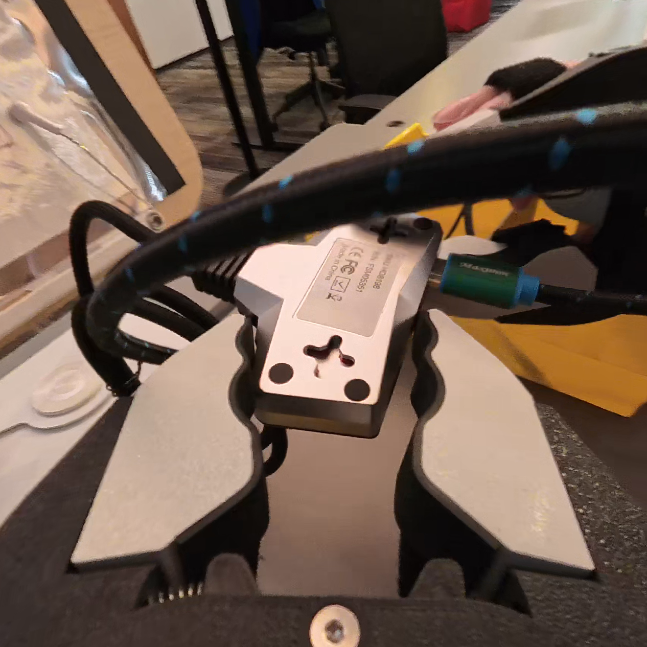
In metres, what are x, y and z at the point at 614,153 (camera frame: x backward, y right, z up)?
(-0.043, 0.031, 0.018)

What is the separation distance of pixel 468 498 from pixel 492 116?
0.12 meters

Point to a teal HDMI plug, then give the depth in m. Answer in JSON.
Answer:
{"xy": [481, 280], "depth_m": 0.148}

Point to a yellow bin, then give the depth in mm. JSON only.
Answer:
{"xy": [593, 357], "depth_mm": 259}

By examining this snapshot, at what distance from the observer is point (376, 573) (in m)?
0.23

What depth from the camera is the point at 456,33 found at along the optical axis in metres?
4.04

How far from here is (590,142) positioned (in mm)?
44

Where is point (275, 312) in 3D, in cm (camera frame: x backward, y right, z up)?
(-13.3, -1.5, 0.3)

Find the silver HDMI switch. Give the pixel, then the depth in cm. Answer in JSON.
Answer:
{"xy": [349, 299], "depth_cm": 13.3}

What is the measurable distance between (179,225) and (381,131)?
76.5 cm

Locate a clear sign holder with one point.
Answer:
[9, 119]

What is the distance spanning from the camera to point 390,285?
137mm

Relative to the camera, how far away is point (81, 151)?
0.28 meters

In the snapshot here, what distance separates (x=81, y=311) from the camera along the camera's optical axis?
0.11 meters

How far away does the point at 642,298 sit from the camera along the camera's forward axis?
13.8 cm

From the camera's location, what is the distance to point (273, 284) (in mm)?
139

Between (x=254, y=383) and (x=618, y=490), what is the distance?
86mm

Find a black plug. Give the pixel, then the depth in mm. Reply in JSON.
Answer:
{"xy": [216, 278], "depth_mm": 149}
